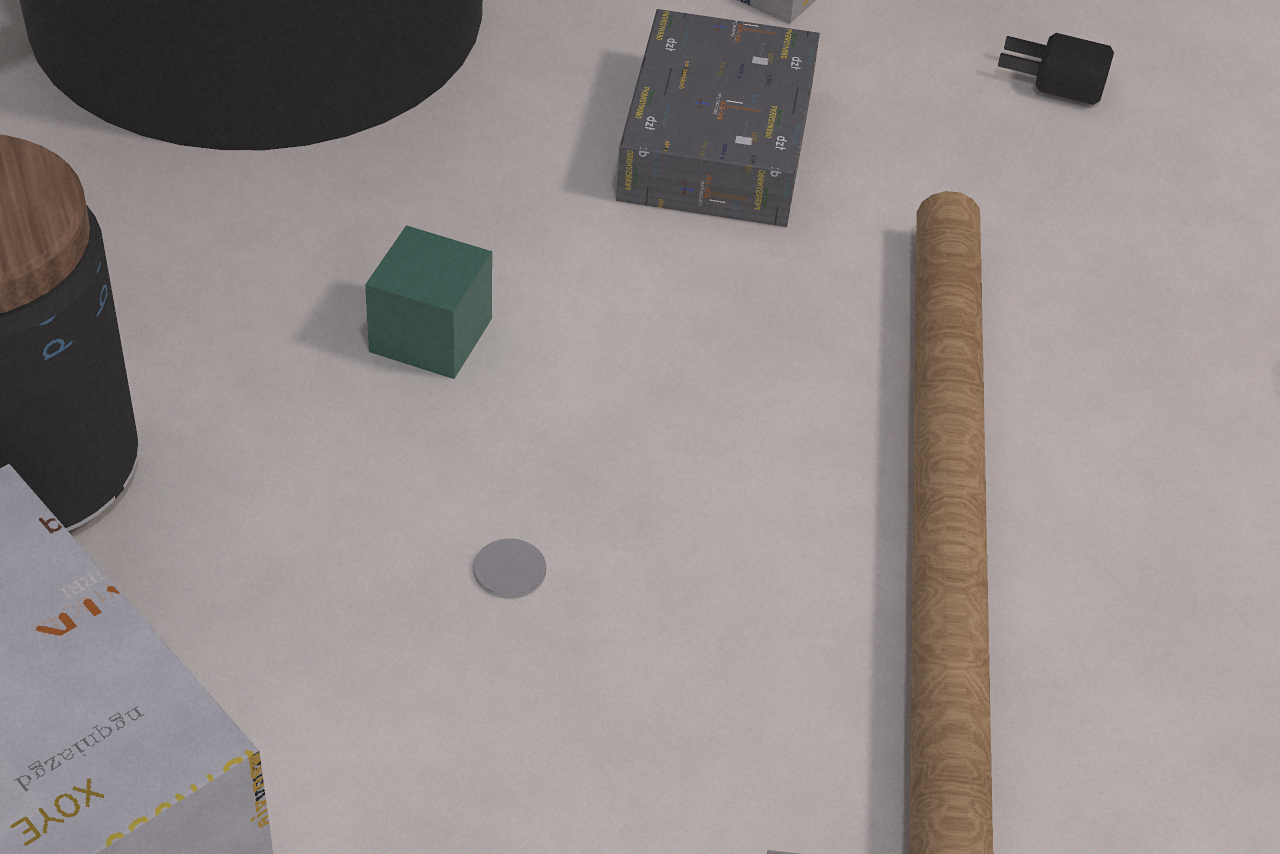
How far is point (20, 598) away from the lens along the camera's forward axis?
61.5 cm

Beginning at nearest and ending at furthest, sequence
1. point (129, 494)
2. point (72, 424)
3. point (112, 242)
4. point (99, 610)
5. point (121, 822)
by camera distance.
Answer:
point (121, 822), point (99, 610), point (72, 424), point (129, 494), point (112, 242)

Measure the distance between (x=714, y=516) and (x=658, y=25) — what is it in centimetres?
24.2

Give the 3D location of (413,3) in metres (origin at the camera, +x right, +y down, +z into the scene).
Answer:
(-0.089, -0.167, 0.828)

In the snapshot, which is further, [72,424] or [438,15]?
[438,15]

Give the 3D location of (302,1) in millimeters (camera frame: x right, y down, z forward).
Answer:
(-128, -161, 794)

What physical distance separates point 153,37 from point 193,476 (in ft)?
0.611

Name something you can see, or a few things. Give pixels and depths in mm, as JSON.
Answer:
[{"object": "box", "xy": [718, 118], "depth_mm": 828}, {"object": "charger", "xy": [1062, 65], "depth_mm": 882}]

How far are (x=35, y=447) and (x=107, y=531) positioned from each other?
2.07 inches

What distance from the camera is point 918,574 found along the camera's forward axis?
0.691 m

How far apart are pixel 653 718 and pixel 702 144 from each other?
0.251 m

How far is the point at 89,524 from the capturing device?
0.709m

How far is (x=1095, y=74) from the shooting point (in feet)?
2.887

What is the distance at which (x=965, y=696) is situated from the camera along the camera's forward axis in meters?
0.650

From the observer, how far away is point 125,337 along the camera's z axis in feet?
2.523

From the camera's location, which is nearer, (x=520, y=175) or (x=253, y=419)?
(x=253, y=419)

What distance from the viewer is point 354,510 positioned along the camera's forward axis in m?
0.720

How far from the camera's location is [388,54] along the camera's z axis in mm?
836
